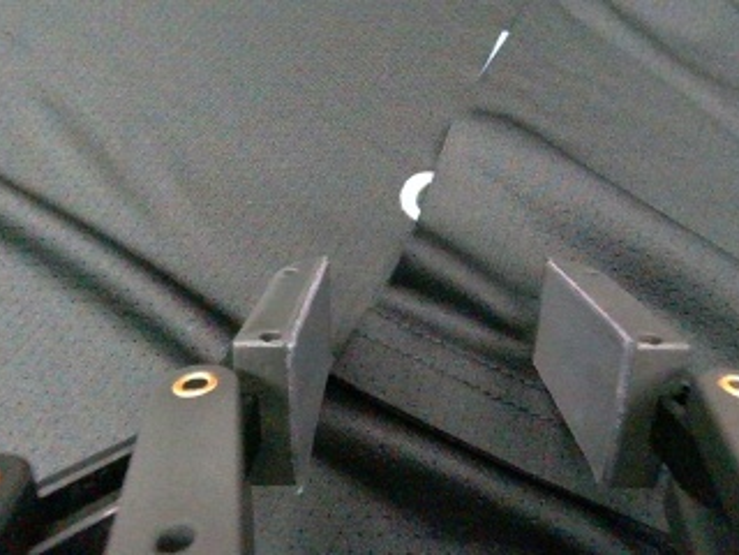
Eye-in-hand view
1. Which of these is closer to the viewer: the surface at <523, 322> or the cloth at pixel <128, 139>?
surface at <523, 322>
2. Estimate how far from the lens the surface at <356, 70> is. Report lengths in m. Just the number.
0.151
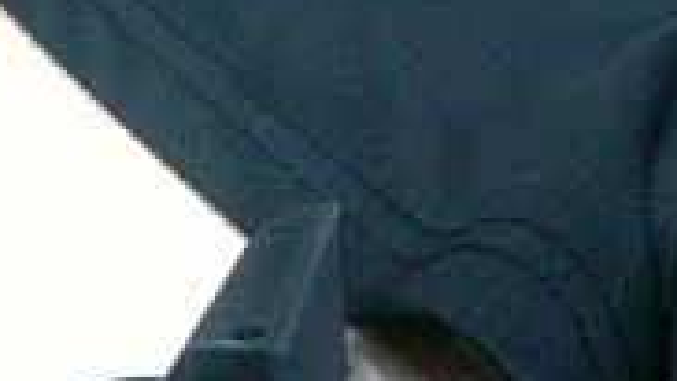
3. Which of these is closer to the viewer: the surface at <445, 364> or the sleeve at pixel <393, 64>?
surface at <445, 364>
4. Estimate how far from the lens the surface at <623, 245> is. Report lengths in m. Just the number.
0.098
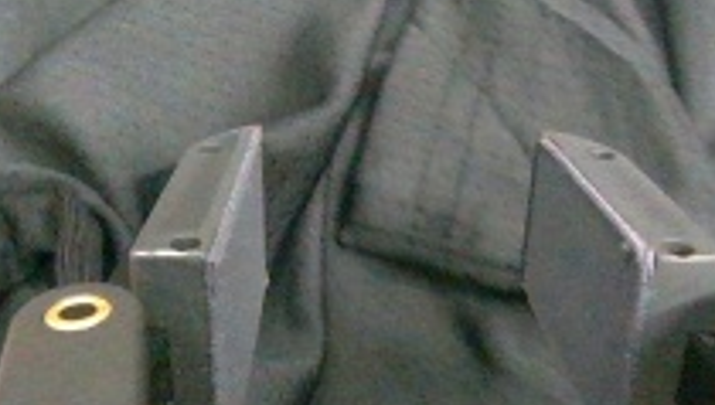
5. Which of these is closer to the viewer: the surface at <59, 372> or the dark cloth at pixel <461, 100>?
surface at <59, 372>
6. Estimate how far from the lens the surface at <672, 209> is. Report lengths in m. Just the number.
0.082
